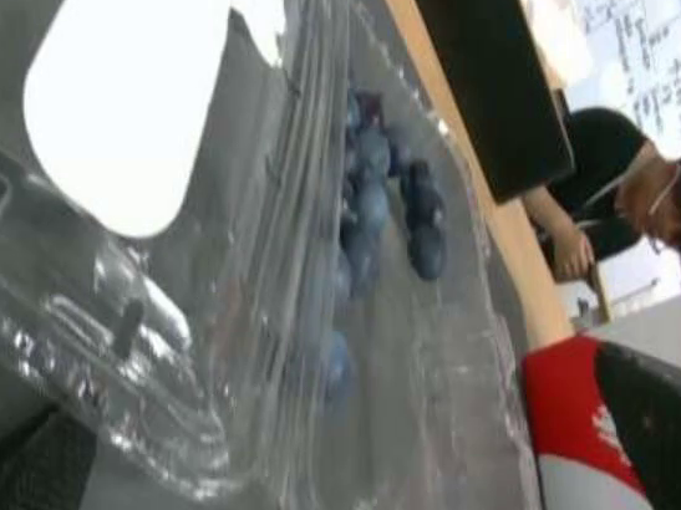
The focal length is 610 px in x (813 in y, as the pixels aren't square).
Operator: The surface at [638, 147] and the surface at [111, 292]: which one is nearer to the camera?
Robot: the surface at [111, 292]
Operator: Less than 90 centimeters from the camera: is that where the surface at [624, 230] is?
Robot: no
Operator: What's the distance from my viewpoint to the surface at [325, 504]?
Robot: around 17.9 centimeters
